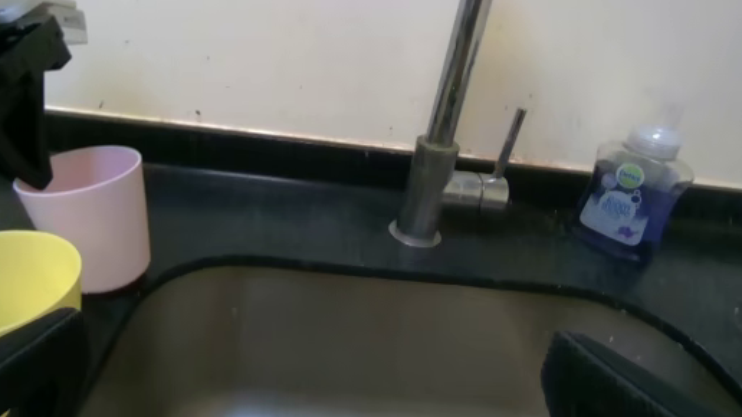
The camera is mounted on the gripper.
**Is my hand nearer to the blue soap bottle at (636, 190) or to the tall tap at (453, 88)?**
the tall tap

